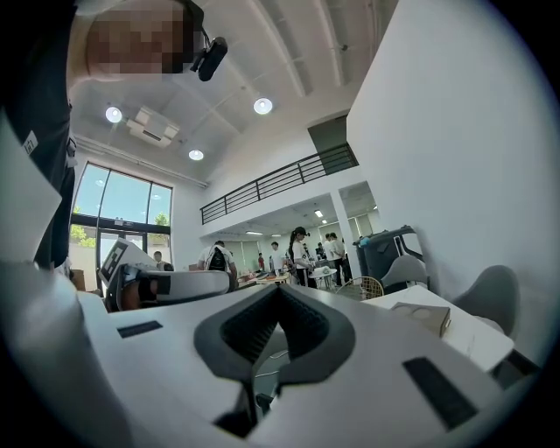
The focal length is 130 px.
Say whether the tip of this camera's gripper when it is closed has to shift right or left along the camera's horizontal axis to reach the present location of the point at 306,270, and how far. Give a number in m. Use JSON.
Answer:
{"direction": "right", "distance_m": 0.447}

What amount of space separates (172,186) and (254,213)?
3056 millimetres

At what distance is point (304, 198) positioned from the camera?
11.008 feet

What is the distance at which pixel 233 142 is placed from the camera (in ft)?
14.28

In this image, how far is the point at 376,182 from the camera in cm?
220.1

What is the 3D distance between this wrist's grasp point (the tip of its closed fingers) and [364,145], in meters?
3.04

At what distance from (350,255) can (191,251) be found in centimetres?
466.6

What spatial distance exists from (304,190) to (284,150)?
1.60 metres

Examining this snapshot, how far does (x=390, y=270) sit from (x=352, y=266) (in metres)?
1.73

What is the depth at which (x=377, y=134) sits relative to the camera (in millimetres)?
1483

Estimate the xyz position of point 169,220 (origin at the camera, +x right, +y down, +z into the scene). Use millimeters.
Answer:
(-3544, -60, 3478)

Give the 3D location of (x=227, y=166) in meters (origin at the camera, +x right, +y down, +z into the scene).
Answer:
(-1.942, -2.077, 4.473)

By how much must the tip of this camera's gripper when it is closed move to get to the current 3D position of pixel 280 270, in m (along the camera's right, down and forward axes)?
(0.005, 1.351, 3.614)

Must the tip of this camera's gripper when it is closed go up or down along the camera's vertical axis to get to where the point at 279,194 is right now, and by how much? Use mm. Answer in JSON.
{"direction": "up", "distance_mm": 841}

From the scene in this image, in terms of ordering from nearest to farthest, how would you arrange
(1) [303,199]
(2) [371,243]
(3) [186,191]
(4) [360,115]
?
(2) [371,243]
(4) [360,115]
(1) [303,199]
(3) [186,191]

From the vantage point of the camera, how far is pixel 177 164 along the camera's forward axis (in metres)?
3.89

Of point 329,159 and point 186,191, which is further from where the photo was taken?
point 186,191

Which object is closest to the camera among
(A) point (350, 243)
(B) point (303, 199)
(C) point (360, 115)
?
(C) point (360, 115)

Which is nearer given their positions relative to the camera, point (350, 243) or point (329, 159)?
point (350, 243)

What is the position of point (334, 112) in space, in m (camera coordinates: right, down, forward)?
(1.754, -3.578, 3.354)

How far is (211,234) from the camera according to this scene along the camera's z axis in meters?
4.55

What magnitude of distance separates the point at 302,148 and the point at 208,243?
15.100ft

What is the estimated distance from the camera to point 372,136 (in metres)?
1.67

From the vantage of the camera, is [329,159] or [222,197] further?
[222,197]

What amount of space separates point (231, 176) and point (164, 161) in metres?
2.52

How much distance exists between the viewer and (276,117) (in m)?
4.01

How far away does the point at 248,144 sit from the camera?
169.27 inches
